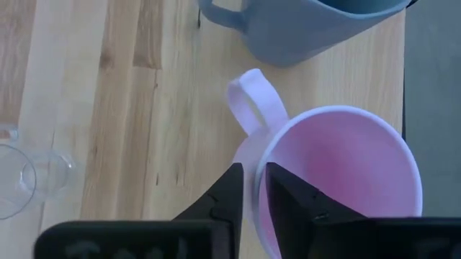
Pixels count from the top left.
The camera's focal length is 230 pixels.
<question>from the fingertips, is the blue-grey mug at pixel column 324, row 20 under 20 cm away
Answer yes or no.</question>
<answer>Yes.</answer>
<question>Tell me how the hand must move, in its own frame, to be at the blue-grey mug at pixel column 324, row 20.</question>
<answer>Right by 3.7 cm, then up by 6.7 cm, then forward by 3.4 cm.</answer>
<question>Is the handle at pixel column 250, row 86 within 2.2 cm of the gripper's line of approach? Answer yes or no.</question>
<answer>No.</answer>
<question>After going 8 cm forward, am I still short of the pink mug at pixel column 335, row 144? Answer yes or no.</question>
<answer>No.</answer>
